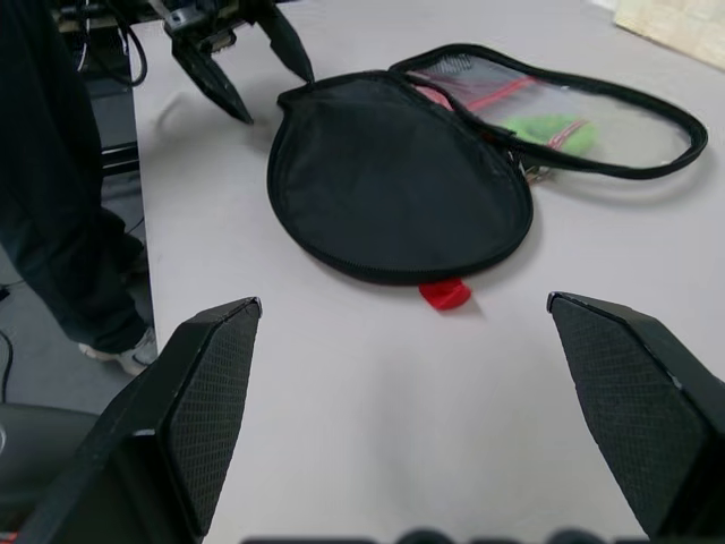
camera to the case at [397, 181] distance pls
In cm, please. Answer in JSON. -> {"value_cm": 30.9}
How far back from pixel [613, 456] is pixel [483, 306] along the optical axis (cm)? Answer in JSON. -> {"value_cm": 16.2}
distance camera pixel [610, 150]
In cm, please. Answer in JSON. -> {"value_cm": 34.2}
What's the camera depth reading for pixel [486, 245] (cm)? Answer in JSON. -> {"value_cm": 26.4}
For this image, determine the depth of pixel [411, 144]. In cm, please. Answer in JSON. -> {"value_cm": 33.7}
Looking at this photo, is pixel [671, 161] or pixel [355, 65] farther from where the picture was taken? Answer in JSON. -> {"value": "pixel [355, 65]"}
Pixel [411, 144] from the case at [397, 181], distance (cm)? Answer in JSON. -> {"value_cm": 4.7}
